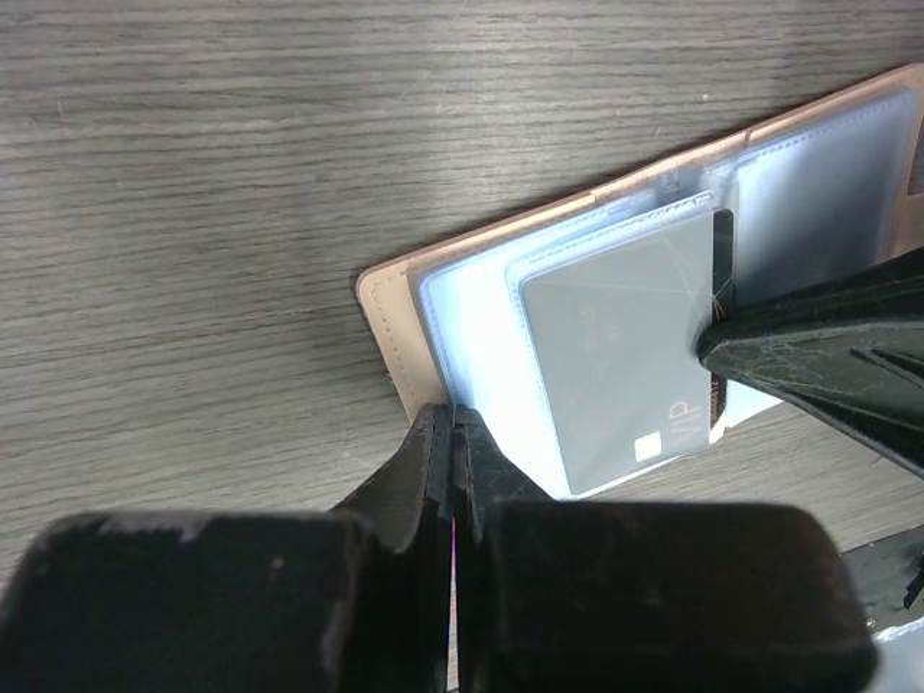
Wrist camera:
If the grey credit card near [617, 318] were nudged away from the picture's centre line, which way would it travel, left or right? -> right
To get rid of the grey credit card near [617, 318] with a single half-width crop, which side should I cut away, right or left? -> right
